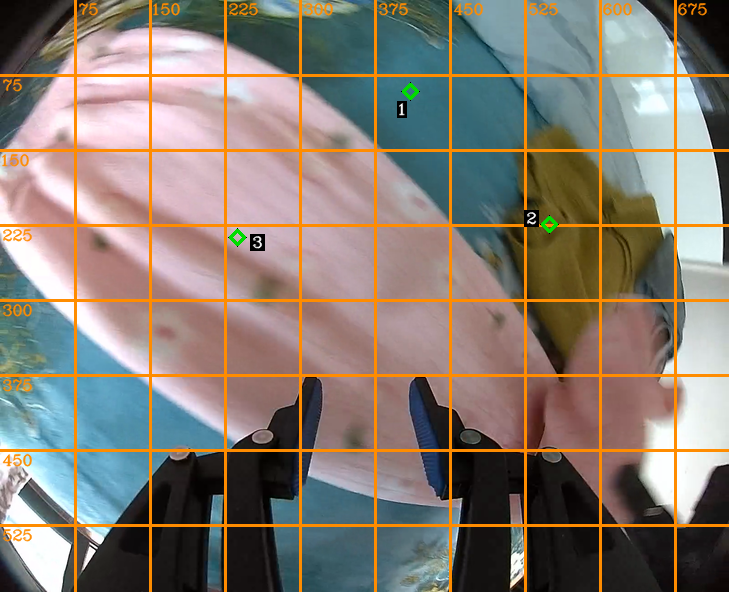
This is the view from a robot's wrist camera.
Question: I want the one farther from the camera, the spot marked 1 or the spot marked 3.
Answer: the spot marked 1

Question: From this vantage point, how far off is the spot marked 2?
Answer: 24.5 centimeters

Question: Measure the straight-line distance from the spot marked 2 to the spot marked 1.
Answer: 20.1 centimeters

